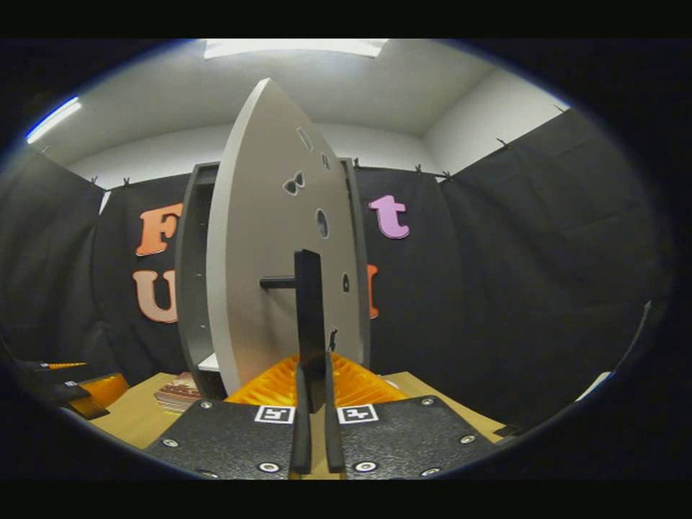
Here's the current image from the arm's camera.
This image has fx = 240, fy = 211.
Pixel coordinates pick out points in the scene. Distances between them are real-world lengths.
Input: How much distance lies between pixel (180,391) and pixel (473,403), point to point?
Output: They're about 1.405 m apart.
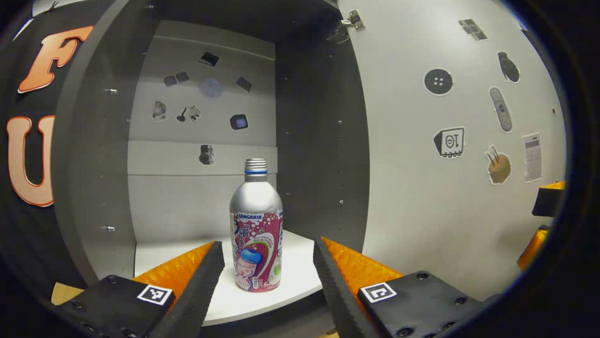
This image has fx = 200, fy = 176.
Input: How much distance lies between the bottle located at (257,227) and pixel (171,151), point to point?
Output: They're about 0.279 m apart.
